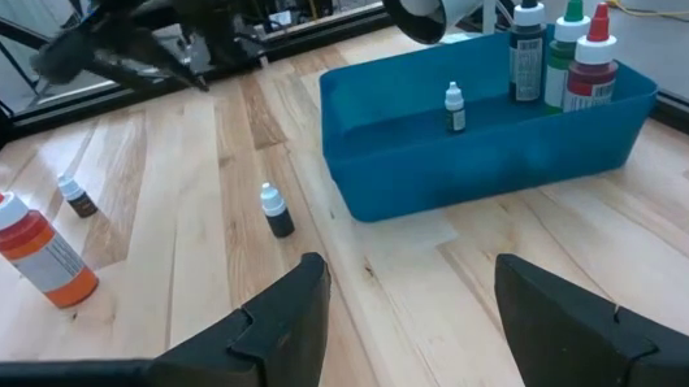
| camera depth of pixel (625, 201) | 0.302 m |
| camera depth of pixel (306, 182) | 0.417 m |
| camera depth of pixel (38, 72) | 0.287 m |
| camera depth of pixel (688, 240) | 0.263 m |
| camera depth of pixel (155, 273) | 0.359 m |
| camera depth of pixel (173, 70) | 0.348 m |
